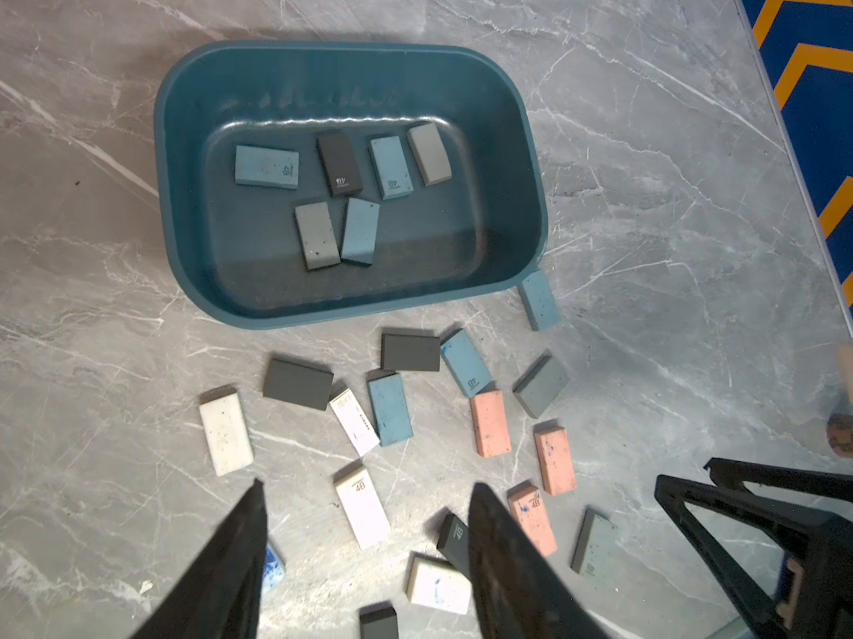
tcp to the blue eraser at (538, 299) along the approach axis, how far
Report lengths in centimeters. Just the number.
22.4

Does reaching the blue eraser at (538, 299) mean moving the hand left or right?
right

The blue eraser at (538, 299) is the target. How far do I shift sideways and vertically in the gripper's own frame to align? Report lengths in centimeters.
right: 14.1, down: 7.0

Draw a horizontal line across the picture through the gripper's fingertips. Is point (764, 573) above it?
no

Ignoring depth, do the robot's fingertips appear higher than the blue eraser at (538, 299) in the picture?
no

